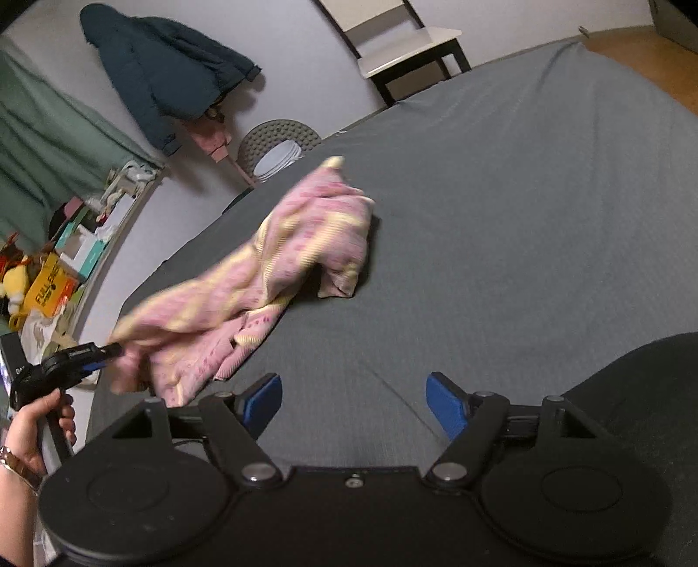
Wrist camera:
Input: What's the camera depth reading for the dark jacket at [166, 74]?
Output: 90.6 cm
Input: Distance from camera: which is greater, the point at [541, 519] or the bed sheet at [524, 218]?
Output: the bed sheet at [524, 218]
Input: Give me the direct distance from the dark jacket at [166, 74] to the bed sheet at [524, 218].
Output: 141.2 cm
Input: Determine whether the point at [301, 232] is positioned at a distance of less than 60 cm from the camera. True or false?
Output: true
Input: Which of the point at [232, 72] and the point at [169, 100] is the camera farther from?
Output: the point at [232, 72]
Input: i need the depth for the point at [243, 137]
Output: 151.8 cm
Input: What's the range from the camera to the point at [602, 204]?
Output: 23.3 cm
